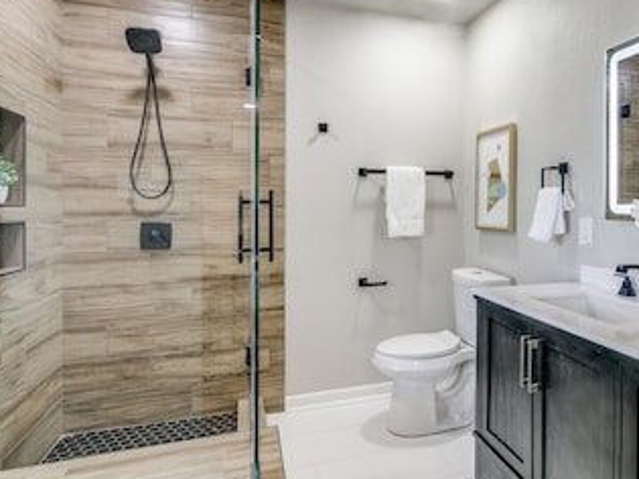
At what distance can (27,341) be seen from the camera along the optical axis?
2441 mm

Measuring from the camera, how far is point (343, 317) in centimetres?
307

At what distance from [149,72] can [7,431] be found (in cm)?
173

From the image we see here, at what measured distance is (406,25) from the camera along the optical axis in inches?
119

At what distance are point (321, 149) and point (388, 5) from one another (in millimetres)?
965

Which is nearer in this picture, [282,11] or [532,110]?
[532,110]

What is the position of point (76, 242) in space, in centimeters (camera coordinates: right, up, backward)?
(-117, 0, -275)

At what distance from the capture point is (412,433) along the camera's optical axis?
2.58m

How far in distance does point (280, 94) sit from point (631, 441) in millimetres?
2484

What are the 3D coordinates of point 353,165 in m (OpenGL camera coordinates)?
(0.25, 0.47, -3.02)

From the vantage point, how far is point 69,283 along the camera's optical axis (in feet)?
9.02

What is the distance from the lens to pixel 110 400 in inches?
110

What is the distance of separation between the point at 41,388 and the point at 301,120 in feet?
6.00

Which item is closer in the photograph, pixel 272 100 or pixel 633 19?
pixel 633 19

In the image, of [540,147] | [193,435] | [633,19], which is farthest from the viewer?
[193,435]

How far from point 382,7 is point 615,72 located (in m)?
1.57

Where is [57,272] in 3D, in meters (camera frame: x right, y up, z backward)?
(-1.22, -0.14, -2.70)

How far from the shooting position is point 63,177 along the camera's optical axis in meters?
2.69

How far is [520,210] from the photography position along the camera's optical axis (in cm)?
251

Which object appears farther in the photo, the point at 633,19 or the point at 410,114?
the point at 410,114

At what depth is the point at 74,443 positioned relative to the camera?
2.68 metres

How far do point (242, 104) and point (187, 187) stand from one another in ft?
1.79

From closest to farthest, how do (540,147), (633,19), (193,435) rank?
(633,19)
(540,147)
(193,435)
